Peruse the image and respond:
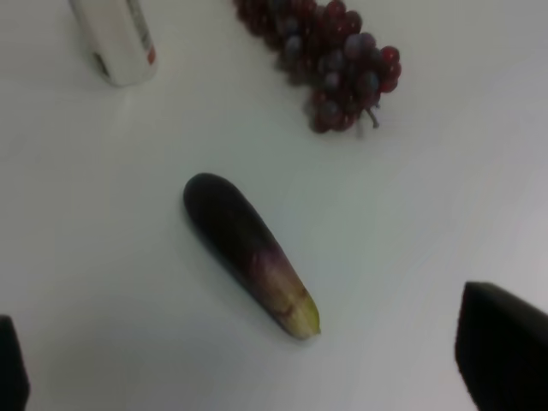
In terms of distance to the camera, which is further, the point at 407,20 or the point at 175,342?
the point at 407,20

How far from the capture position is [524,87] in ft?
1.615

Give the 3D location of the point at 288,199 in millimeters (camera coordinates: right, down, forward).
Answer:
(8, -14, 443)

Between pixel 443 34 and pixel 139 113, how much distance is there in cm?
31.0

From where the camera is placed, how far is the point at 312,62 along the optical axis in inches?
18.25

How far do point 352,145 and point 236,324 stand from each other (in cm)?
19.1

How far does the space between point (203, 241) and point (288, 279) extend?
0.090 meters

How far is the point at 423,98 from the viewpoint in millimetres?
492

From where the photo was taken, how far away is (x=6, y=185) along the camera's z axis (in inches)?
18.43

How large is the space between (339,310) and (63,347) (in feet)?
0.673

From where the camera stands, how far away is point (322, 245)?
420 millimetres

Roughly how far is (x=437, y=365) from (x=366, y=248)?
0.100 meters

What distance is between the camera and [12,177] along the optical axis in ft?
1.547

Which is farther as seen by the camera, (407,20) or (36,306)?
(407,20)

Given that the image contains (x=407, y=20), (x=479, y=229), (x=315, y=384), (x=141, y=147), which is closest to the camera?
(x=315, y=384)

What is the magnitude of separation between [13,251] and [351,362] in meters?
0.285

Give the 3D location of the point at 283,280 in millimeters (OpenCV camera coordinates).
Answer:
(3, 46, 374)

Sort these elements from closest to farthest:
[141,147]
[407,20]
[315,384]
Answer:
1. [315,384]
2. [141,147]
3. [407,20]

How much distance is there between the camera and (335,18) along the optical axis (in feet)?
1.424

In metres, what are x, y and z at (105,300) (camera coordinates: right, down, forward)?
(-0.133, 0.065, 0.407)

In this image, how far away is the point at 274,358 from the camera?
37.6cm

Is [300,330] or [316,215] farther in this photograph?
[316,215]

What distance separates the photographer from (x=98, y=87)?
0.520 metres
